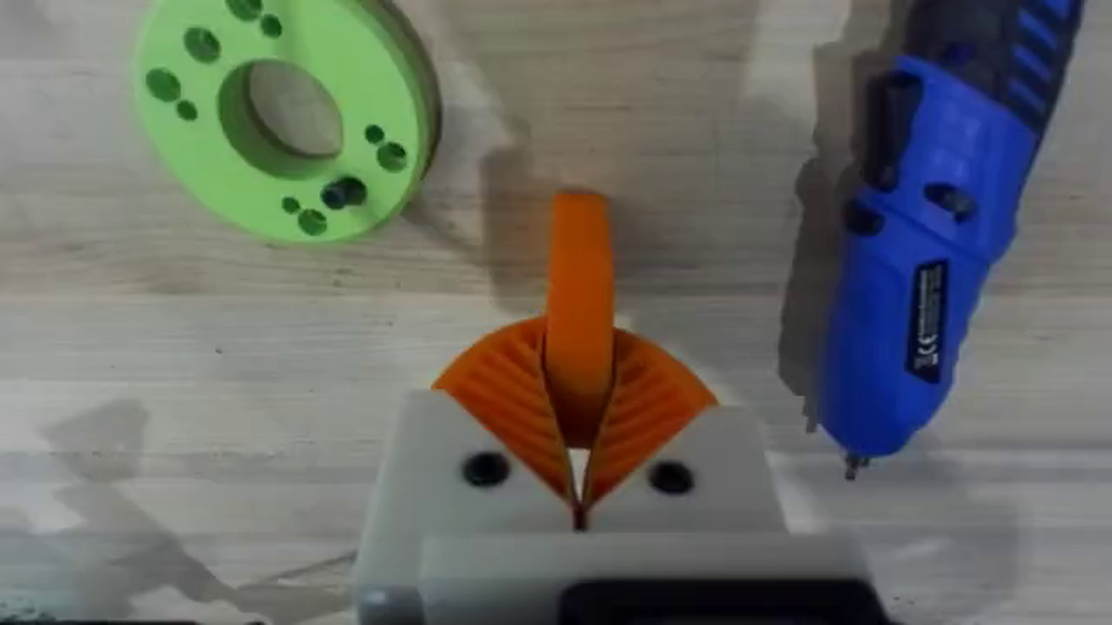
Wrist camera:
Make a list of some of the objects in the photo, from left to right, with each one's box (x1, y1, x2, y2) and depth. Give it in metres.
green plastic ring: [134, 0, 440, 241], 0.185 m
blue electric screwdriver: [818, 0, 1086, 479], 0.180 m

